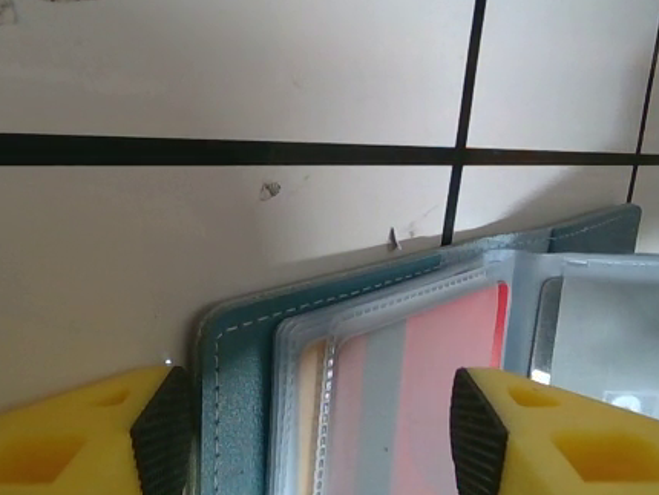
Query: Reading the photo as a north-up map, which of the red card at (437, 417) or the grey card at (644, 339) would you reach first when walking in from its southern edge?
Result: the red card
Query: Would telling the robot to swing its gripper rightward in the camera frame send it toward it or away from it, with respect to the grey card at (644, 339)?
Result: toward it
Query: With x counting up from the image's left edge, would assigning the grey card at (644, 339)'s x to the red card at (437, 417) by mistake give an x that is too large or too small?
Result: too large
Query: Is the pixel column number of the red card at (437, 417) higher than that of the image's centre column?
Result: yes
